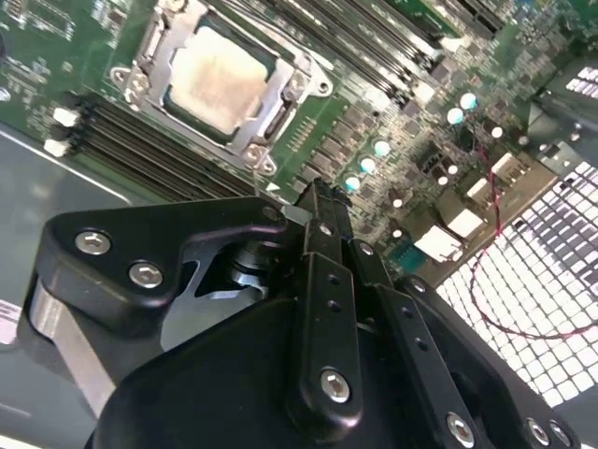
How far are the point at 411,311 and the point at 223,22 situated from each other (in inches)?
6.24

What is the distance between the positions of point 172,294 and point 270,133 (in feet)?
0.491

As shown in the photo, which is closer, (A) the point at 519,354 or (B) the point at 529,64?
(A) the point at 519,354

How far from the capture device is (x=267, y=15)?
0.178m

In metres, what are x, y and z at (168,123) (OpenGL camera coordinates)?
(-0.072, 0.055, -0.207)

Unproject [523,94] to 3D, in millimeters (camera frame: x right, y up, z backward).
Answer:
(120, 68, -194)

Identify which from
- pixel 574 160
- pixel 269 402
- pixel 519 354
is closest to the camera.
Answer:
pixel 269 402

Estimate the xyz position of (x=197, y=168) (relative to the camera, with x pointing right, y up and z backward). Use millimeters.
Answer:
(-60, 32, -223)

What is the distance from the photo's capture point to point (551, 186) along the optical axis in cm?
18.0

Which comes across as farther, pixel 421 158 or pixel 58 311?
pixel 421 158

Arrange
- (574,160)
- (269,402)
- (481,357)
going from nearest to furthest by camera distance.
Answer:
(269,402) < (481,357) < (574,160)

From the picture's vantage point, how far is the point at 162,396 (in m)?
0.054

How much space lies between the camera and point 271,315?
80mm

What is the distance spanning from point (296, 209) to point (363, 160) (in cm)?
9.0

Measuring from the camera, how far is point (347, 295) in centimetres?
8.9

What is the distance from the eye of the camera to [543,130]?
19.7 centimetres

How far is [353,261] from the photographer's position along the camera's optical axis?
11.6 centimetres

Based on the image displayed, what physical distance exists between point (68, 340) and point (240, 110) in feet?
0.502

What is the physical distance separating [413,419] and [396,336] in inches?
0.74

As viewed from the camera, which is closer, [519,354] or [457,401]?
[457,401]

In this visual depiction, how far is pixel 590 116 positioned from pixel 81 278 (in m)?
0.203

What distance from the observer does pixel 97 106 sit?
20.1 cm

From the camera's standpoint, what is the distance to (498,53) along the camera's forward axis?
0.605 ft
